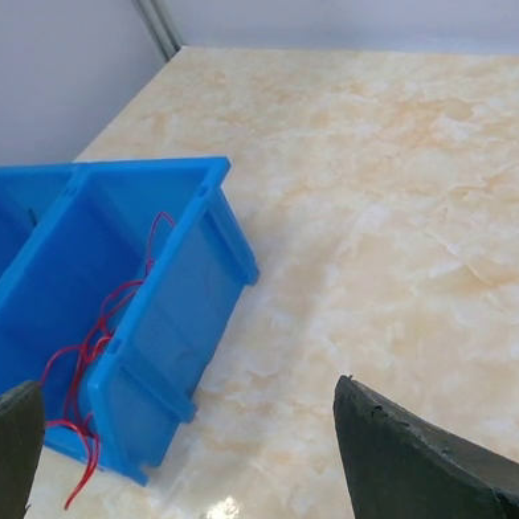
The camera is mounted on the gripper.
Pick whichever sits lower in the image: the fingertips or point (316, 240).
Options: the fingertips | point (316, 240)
the fingertips
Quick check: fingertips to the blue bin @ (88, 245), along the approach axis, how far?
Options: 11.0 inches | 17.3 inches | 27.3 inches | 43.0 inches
11.0 inches
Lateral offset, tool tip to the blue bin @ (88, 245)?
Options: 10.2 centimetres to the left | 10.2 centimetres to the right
10.2 centimetres to the left
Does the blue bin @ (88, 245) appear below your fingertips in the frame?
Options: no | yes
no
